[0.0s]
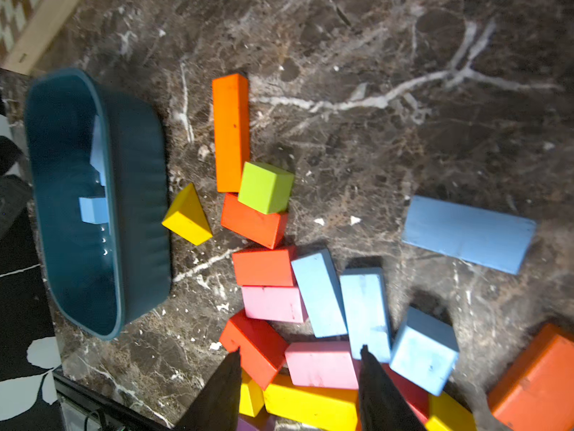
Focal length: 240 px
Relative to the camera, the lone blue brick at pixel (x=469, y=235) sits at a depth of 5.2 inches.
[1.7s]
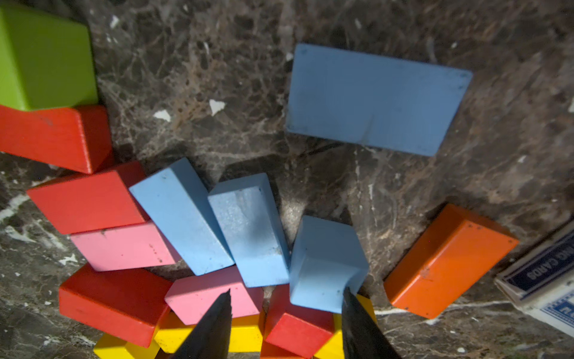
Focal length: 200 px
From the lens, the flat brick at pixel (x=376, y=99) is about 2.9 inches away.
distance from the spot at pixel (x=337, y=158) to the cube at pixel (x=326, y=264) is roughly 1.8 inches
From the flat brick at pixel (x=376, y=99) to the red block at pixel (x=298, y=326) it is 4.3 inches.
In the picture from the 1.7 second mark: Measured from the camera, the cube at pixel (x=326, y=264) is 3.4 inches away.
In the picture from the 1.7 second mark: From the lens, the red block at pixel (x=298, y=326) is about 4.3 inches away.
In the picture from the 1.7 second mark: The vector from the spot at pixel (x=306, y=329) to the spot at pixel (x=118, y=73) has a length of 5.9 inches.
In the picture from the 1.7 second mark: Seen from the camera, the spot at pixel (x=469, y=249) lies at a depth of 3.7 inches.
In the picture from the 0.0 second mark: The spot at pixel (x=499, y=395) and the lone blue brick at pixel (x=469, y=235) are 3.7 inches apart.
